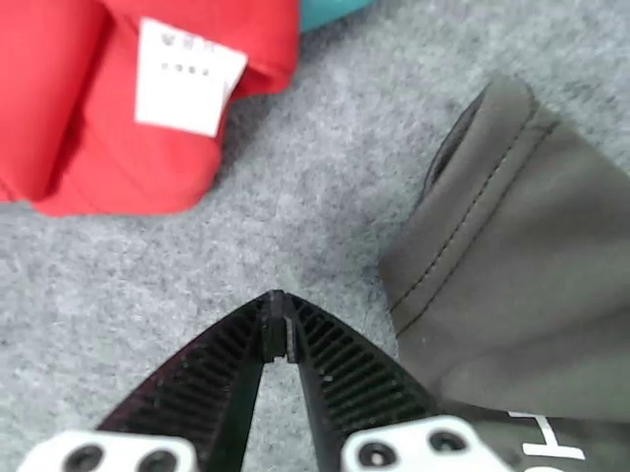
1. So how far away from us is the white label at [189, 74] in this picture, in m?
Around 0.08 m.
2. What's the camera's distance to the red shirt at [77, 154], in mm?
Looks like 105 mm.
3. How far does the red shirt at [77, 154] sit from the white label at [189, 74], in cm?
Close to 5 cm.
